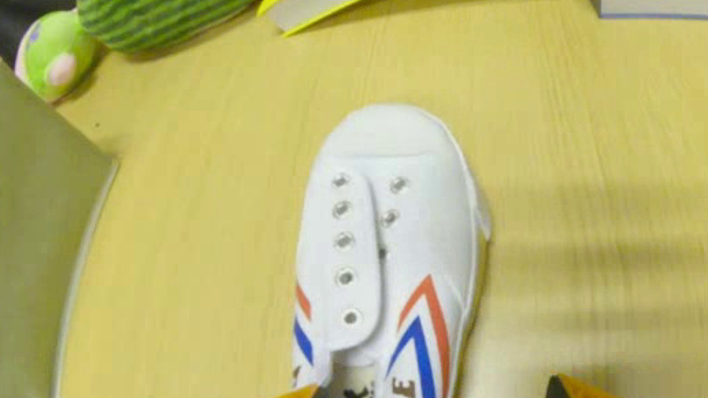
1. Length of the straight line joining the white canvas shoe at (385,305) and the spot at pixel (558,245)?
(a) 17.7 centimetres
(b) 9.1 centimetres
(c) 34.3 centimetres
b
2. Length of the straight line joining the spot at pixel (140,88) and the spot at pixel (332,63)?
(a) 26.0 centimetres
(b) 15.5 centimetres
a
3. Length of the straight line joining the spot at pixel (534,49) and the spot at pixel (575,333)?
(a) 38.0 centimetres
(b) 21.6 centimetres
b
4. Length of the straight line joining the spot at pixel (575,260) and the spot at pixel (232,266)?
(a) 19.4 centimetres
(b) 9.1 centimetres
a
